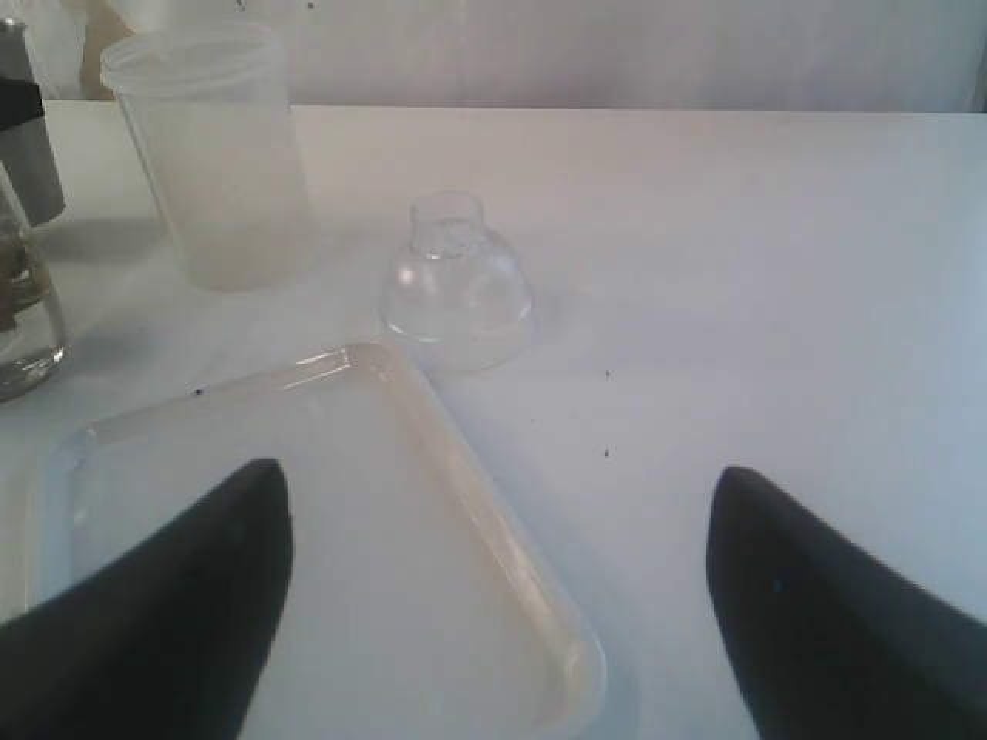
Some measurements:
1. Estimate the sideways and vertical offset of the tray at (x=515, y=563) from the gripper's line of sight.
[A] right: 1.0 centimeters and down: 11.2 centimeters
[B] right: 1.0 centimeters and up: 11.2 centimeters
[A] right: 1.0 centimeters and down: 11.2 centimeters
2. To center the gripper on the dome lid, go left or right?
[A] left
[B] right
[A] left
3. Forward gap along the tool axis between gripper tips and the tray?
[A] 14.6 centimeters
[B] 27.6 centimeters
[A] 14.6 centimeters
